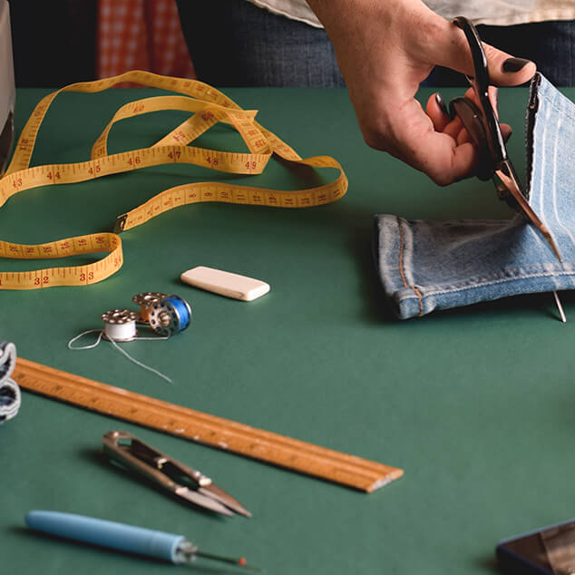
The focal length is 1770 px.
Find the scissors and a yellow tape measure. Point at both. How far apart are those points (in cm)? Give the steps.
Scissors: at (492, 135), depth: about 123.1 cm
Yellow tape measure: at (117, 162), depth: about 141.3 cm
Difference in the image plane: about 28.6 cm
Depth difference = 141.3 - 123.1 = 18.2 cm
Straight-line distance = sqrt(difference in the image plane^2 + depth difference^2) = sqrt(28.6^2 + 18.2^2) = 33.9 cm
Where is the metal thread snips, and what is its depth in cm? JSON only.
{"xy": [170, 473], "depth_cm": 97.8}
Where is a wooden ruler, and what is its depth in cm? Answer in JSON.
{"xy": [202, 426], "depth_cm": 102.3}
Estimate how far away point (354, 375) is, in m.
1.084
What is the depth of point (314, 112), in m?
1.564
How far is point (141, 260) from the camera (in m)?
1.246
